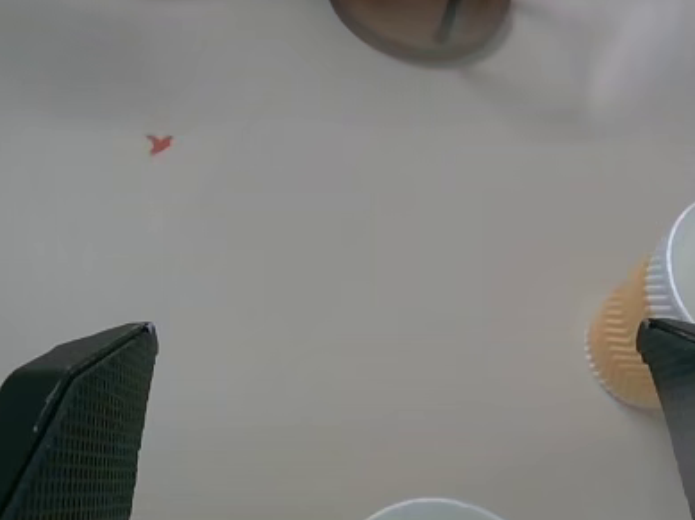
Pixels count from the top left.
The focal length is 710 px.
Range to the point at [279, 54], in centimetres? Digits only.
36.7
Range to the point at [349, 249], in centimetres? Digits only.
32.9
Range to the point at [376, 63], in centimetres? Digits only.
37.6
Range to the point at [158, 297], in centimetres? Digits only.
30.3
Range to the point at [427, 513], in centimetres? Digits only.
22.9
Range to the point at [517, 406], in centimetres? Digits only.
31.3
